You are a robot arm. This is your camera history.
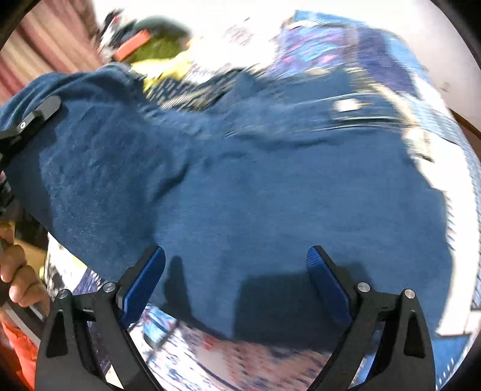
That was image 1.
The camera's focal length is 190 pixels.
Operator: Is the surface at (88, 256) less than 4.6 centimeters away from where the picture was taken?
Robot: No
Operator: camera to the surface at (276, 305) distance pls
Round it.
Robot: ~11 centimeters
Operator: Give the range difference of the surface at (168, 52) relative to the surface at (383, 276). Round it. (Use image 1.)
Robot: ~105 centimeters
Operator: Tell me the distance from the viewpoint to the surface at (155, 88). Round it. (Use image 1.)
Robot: ~35 centimeters
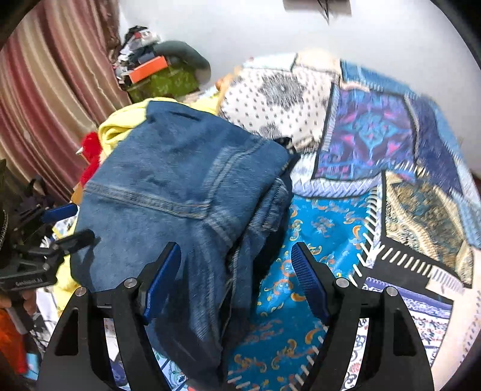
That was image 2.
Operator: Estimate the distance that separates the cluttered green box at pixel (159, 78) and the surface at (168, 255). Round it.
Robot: ~139 centimeters
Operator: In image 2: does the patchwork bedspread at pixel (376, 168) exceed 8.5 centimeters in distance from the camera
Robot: Yes
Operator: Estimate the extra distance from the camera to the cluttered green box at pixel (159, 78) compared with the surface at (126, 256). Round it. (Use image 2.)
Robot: ~92 centimeters
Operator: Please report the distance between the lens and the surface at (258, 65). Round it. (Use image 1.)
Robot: ~36 centimeters
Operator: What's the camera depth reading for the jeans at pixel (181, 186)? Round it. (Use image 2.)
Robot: ~15 centimeters
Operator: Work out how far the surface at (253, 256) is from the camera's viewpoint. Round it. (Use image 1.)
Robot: ~13 centimeters
